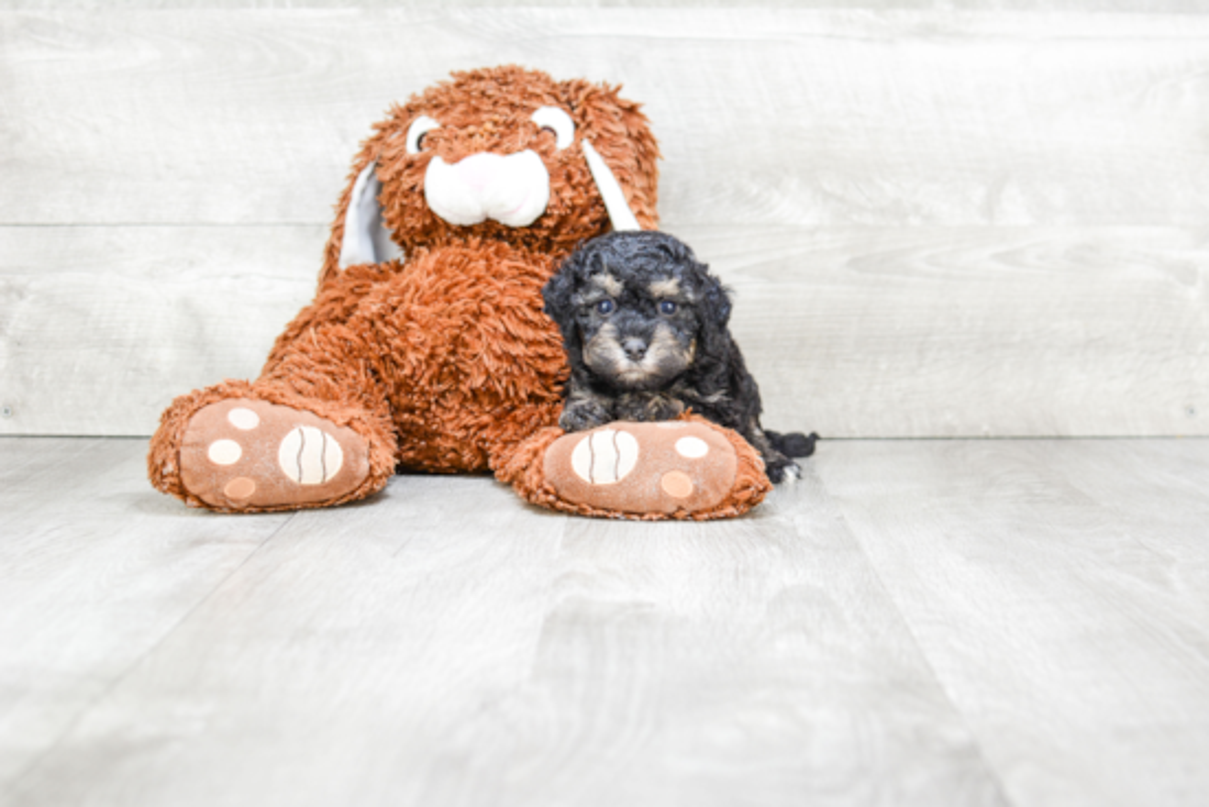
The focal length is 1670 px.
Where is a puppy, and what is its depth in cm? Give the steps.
Pixel: (656, 344)
Opposite edges: (566, 260), (799, 473)
Size in pixels = √((799 − 566)² + (473 − 260)²) = 316 px
Physical size ≈ 22.0 cm
Depth = focal length × physical size / size in pixels = 1670 × 22.0 / 316 = 116.3 cm
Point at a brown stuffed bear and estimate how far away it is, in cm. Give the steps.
Pixel: (456, 326)
Opposite edges: (223, 511), (658, 155)
Size in pixels = √((658 − 223)² + (511 − 155)²) = 562 px
Physical size ≈ 41.9 cm
Depth = focal length × physical size / size in pixels = 1670 × 41.9 / 562 = 124.5 cm
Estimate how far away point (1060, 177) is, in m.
1.448
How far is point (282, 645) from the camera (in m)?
0.912
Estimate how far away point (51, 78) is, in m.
1.433
